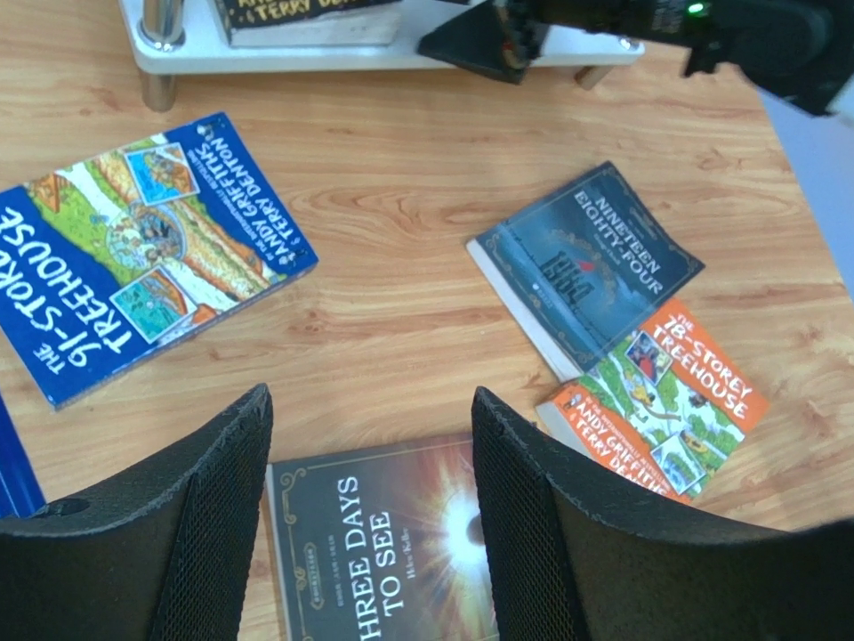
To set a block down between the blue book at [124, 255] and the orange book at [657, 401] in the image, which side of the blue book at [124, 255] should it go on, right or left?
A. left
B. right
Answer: B
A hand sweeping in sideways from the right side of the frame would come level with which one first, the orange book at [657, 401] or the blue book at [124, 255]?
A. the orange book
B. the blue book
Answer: A
